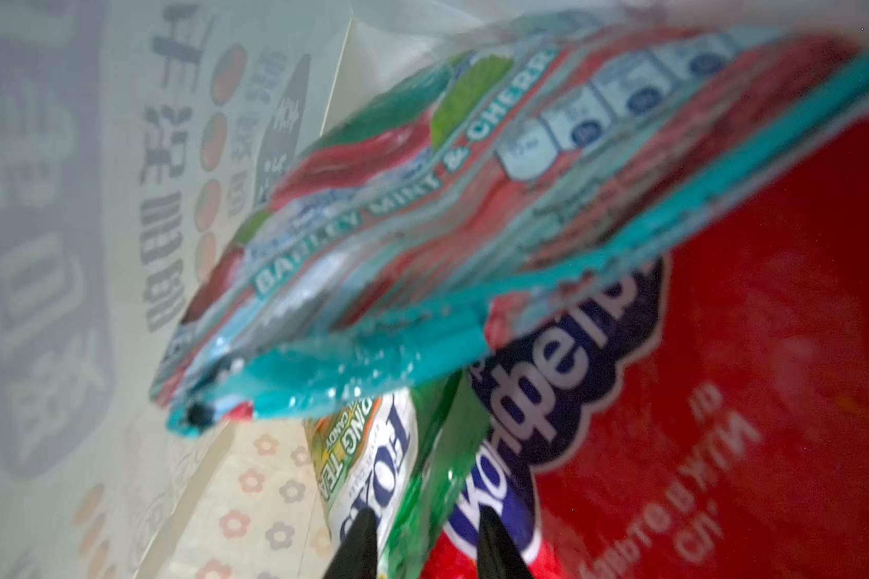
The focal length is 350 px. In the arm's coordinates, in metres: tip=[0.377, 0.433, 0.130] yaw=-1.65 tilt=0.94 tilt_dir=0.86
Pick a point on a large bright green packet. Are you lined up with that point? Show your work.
Large bright green packet: pixel (396, 448)
Spot straight below the gripper: (497, 485)
Gap right in the image ≈ -0.026 m
Gap up in the image ≈ 0.011 m
Image right, in the arm's axes = (cos(yaw), sin(yaw)) = (cos(-1.65), sin(-1.65)) = (-0.079, -0.997)
Image up, in the arm's axes = (-sin(yaw), cos(yaw)) = (0.997, -0.079)
Move = gap right * image right + gap up * image up = -0.026 * (-0.079, -0.997) + 0.011 * (0.997, -0.079) = (0.013, 0.025) m
Goal = tip + move = (0.377, 0.433) + (0.013, 0.025) = (0.390, 0.458) m
Length of the move = sqrt(0.013^2 + 0.025^2) = 0.028 m
Lined up (within 0.02 m)? 0.028 >= 0.02, so no
